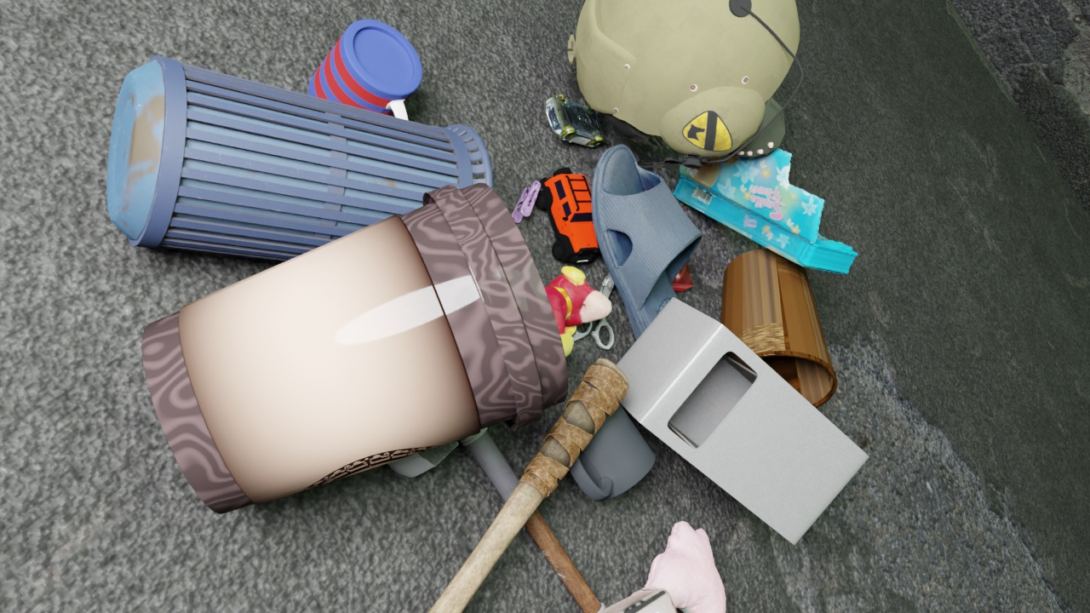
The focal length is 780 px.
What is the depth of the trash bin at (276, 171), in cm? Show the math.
Endpoints: (118, 103), (492, 185)
Physical size ~ 28.9 cm
Size in pixels = sqrt((492 - 118)**2 + (185 - 103)**2) = 383 px
Distance from the camera = focal length * physical size / size in pixels = 780 * 28.9 / 383 = 58.9 cm
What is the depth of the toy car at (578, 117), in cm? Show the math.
Endpoints: (545, 110), (603, 136)
Physical size ~ 7.3 cm
Size in pixels = sqrt((603 - 545)**2 + (136 - 110)**2) = 64 px
Distance from the camera = focal length * physical size / size in pixels = 780 * 7.3 / 64 = 89.0 cm
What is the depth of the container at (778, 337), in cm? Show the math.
Endpoints: (723, 276), (837, 380)
Physical size ~ 18.3 cm
Size in pixels = sqrt((837 - 723)**2 + (380 - 276)**2) = 154 px
Distance from the camera = focal length * physical size / size in pixels = 780 * 18.3 / 154 = 92.7 cm
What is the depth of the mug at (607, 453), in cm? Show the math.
Endpoints: (578, 486), (641, 434)
Physical size ~ 7.4 cm
Size in pixels = sqrt((641 - 578)**2 + (486 - 434)**2) = 82 px
Distance from the camera = focal length * physical size / size in pixels = 780 * 7.4 / 82 = 70.4 cm
